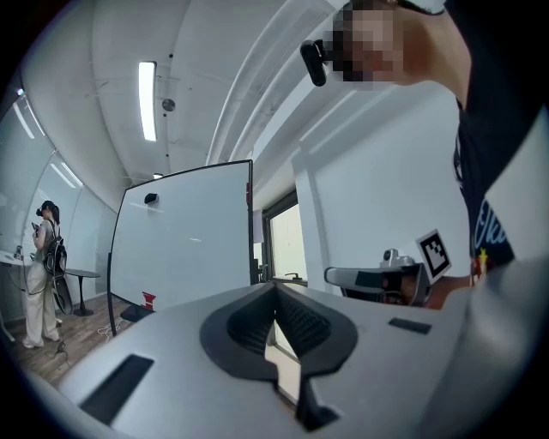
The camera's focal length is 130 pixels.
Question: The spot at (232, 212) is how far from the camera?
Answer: Roughly 64.1 cm.

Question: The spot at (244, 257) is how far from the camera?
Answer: Roughly 57.1 cm.

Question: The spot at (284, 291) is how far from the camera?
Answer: Roughly 9.4 cm.

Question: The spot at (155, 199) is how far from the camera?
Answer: Roughly 67.4 cm.

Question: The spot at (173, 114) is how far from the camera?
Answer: Roughly 146.4 cm.

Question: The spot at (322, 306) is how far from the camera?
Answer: Roughly 6.3 cm.

